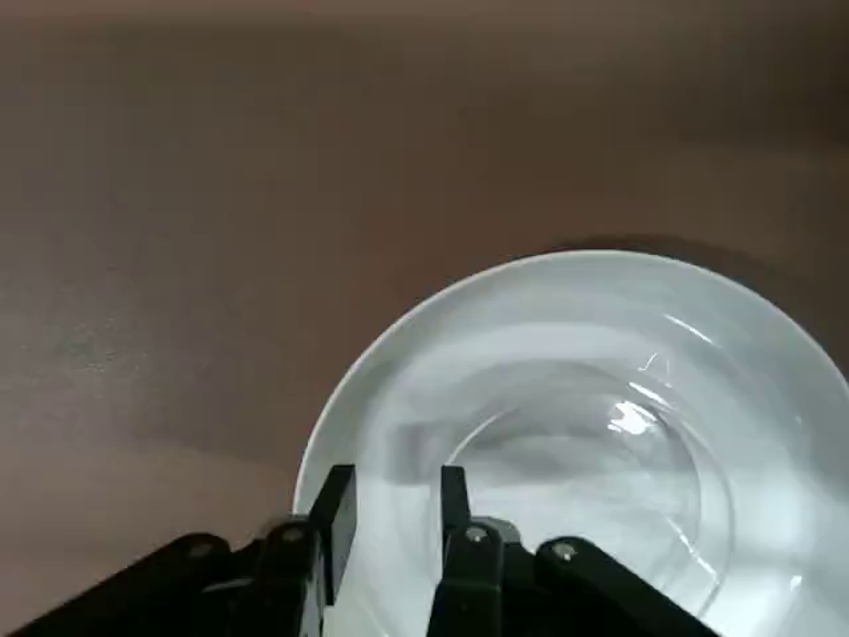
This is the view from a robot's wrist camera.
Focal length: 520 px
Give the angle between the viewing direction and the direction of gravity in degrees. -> 8 degrees
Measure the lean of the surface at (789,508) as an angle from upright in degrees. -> 80 degrees
